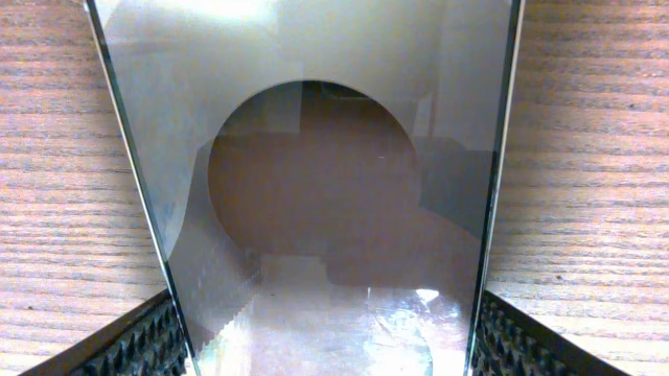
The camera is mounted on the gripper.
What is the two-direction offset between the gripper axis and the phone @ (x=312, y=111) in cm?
0.5 centimeters left, 5.5 centimeters up.
